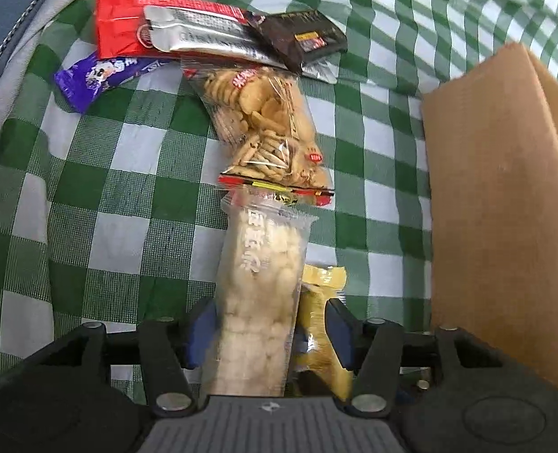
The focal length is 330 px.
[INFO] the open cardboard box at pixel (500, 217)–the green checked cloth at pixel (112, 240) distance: 25.5 cm
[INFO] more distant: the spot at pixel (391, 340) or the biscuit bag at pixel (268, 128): The biscuit bag at pixel (268, 128)
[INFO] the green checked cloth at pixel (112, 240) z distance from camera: 16.6 cm
